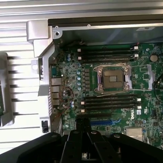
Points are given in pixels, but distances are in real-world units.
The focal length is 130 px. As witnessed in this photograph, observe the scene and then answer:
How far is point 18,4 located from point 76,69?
24.4 centimetres

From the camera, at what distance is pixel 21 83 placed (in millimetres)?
365

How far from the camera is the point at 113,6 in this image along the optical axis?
1.226 ft

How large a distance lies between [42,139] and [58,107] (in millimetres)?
255

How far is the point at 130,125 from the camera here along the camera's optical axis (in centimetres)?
37.2

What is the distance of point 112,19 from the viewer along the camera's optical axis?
21.1 centimetres

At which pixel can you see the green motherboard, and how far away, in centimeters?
(113,112), 36.8 centimeters

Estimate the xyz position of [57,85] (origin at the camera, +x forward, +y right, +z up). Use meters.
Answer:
(0.330, -0.059, -0.009)

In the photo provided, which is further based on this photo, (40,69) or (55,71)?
(55,71)

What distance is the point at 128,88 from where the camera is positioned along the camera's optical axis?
1.189 feet

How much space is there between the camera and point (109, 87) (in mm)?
363

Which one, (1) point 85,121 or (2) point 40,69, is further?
(2) point 40,69

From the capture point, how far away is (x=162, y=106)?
1.238 feet

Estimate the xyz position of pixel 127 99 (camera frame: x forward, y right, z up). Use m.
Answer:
(0.367, 0.124, -0.049)

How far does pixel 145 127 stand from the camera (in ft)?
1.232

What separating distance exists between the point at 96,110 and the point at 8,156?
30.5 cm

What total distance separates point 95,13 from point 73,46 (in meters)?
0.115

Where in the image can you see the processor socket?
[113, 79]

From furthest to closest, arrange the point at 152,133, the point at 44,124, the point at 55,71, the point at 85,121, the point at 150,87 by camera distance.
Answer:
the point at 152,133, the point at 55,71, the point at 150,87, the point at 44,124, the point at 85,121
